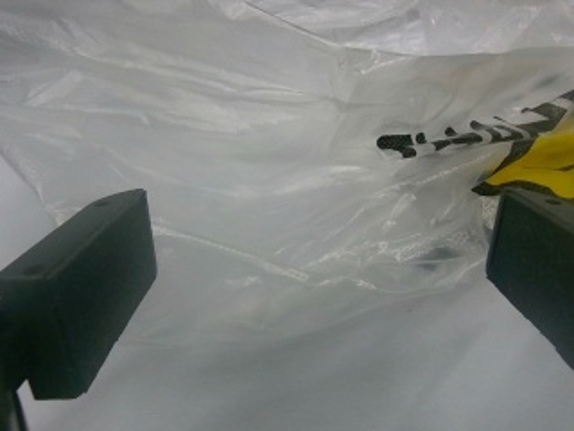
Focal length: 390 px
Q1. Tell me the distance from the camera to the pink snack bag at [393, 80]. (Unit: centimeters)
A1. pink snack bag not visible

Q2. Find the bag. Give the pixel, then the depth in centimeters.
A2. [273, 162], 13.4 cm

